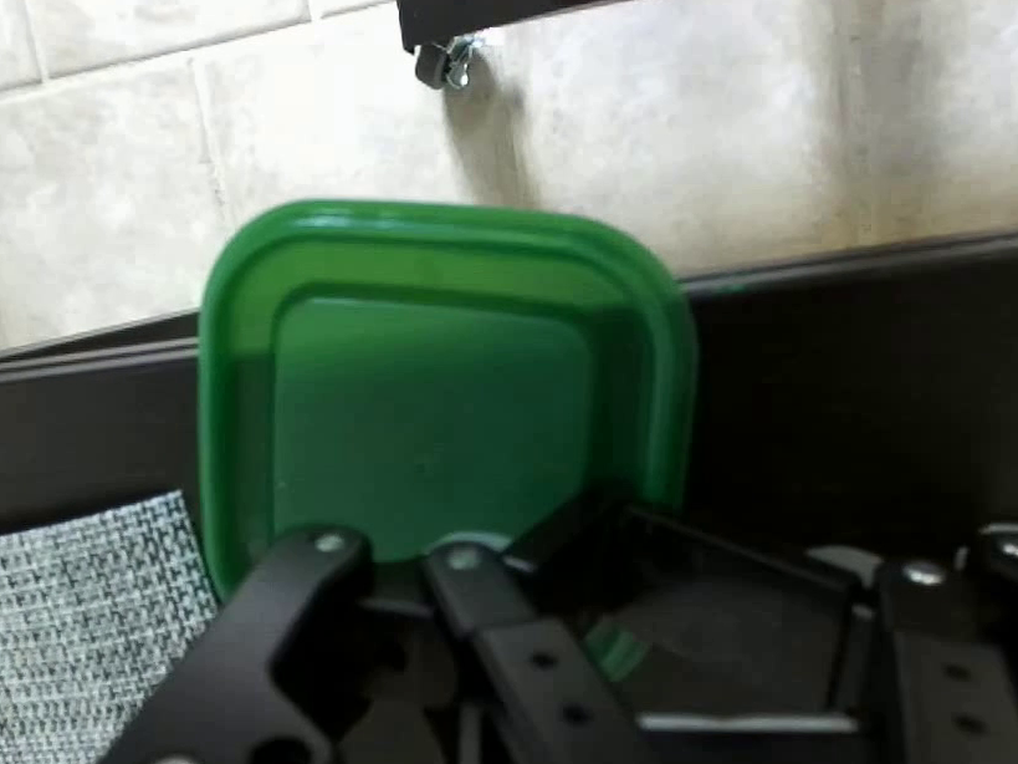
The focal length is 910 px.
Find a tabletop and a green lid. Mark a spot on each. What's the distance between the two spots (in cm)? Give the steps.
Tabletop: at (956, 371), depth ≈ 14.2 cm
Green lid: at (434, 408), depth ≈ 15.7 cm
Gap in the image plane ≈ 8.2 cm
Depth gap = 15.7 - 14.2 = 1.5 cm
Straight-line distance = √(gap in the image plane² + depth gap²) = √(8.2² + 1.5²) = 8.3 cm
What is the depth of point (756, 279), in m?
0.147
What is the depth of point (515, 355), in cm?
15.1
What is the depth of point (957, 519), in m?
0.148
